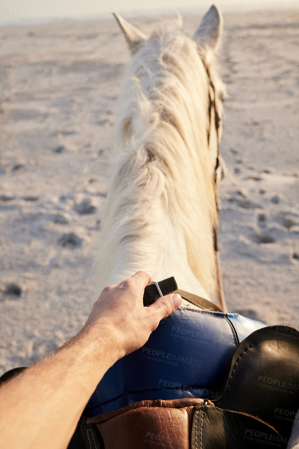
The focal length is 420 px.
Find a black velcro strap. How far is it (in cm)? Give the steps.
Location: (173, 288)
Opposite edges: (145, 288), (222, 310)
Apparent span = √((222 - 145)² + (310 - 288)²) = 80 px
True span ≈ 12.4 cm
Depth = focal length · true span / apparent span = 420 · 12.4 / 80 = 65.1 cm
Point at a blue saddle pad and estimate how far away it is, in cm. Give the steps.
Location: (174, 360)
Opposite edges: (83, 413), (259, 321)
Apparent span = √((259 - 83)² + (413 - 321)²) = 199 px
True span ≈ 28.9 cm
Depth = focal length · true span / apparent span = 420 · 28.9 / 199 = 61.0 cm
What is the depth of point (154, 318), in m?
0.592
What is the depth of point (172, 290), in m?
0.645
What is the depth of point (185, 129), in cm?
91.1
